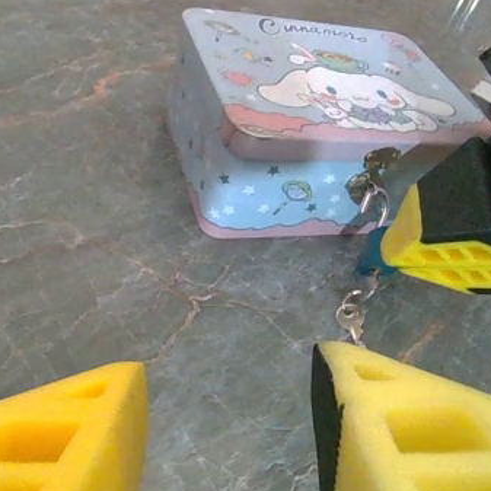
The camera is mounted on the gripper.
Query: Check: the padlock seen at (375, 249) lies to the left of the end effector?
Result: Nope.
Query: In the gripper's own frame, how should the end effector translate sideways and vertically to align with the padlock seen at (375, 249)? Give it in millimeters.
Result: 76 right, 99 down
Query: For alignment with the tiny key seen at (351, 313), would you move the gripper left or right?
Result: right
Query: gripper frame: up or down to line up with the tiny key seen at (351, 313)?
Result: down
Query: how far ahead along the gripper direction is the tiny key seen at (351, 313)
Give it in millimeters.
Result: 167
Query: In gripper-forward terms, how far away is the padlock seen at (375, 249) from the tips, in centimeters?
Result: 18.0
